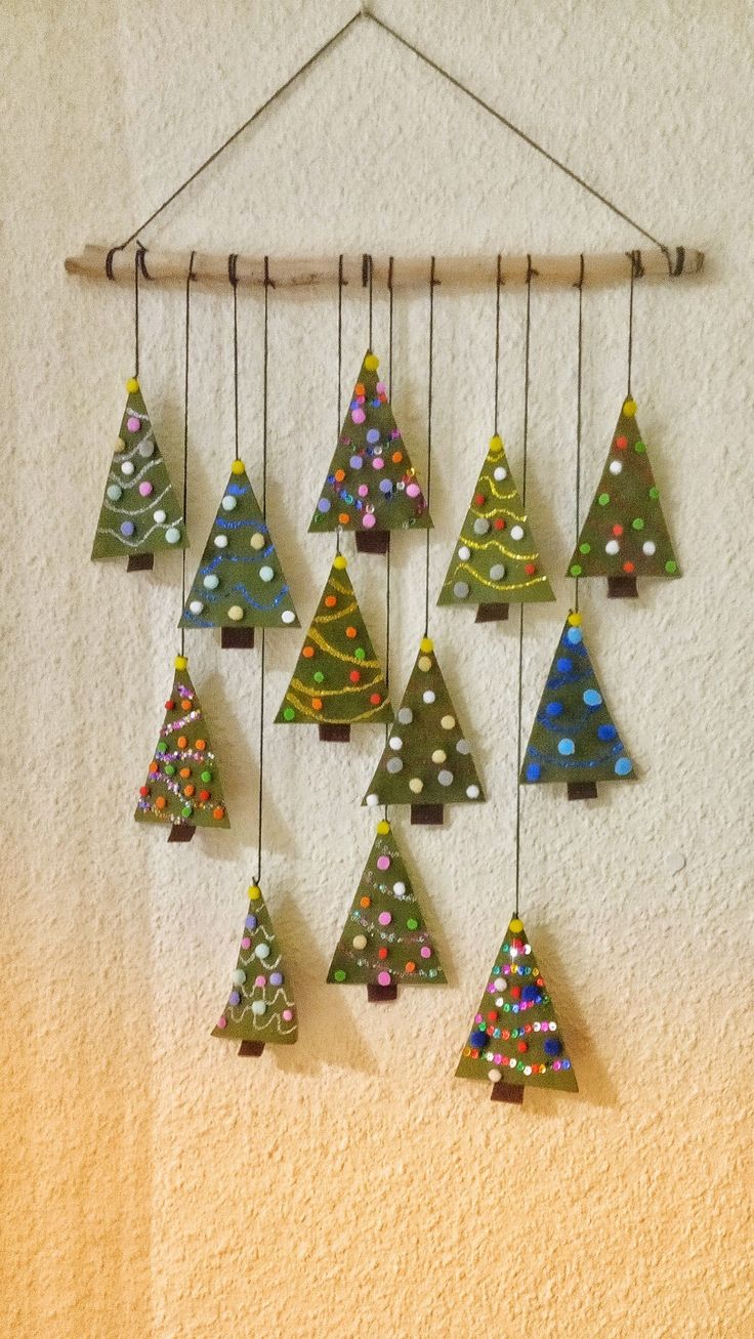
What's the camera's distance to the hanging string at 521,610?
Options: 108 in | 17 in | 58 in | 31 in
31 in

Between the wooden branch and the small tree ornament at 371,473, which object is physically bigger?
Options: the wooden branch | the small tree ornament
the wooden branch

Tell me how long the tree with blue decoration at 239,572 is, end to end.
Options: 4 in | 8 in
4 in

What's the camera depth reading for the small tree ornament at 371,473?
Options: 30 in | 47 in
30 in

What length does the hanging string at 521,610 have?
Options: 160 in | 33 in | 73 in | 15 in
15 in

How long does the triangular ornament at 624,517 measure from end to end?
Options: 3 in | 7 in | 2 in | 4 in
4 in

